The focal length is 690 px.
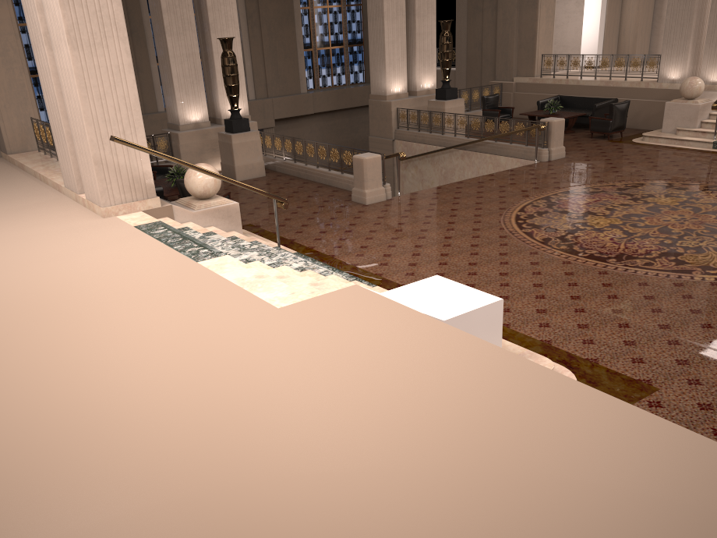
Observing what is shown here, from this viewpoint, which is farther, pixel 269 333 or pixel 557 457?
pixel 269 333

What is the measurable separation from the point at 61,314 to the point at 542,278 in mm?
5479

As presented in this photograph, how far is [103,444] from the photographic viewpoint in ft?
12.1

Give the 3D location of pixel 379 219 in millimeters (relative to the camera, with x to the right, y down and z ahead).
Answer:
(334, -795, 11342)

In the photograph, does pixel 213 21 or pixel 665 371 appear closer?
pixel 665 371

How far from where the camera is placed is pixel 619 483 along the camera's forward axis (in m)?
3.15

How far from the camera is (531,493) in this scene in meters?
3.11

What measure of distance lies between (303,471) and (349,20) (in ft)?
80.8

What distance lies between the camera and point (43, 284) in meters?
6.27

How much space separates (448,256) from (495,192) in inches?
142

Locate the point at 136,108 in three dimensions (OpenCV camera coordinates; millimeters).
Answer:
(-2666, -1912, 8431)

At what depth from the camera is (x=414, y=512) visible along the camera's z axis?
3023mm

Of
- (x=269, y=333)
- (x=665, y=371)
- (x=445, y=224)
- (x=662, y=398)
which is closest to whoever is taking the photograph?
(x=269, y=333)

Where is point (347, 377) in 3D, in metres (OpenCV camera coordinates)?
(-0.07, 0.68, 4.27)

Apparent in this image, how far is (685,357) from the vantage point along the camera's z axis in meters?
6.32

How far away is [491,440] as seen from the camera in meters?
3.53

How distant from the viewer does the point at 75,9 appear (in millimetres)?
7811

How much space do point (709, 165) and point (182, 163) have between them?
10350 millimetres

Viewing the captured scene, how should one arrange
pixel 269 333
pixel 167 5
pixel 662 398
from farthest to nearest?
pixel 167 5 > pixel 662 398 > pixel 269 333

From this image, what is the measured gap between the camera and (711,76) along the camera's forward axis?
53.8ft

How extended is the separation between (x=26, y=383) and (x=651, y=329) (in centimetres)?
570

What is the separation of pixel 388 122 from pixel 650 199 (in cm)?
855

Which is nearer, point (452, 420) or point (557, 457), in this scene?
point (557, 457)
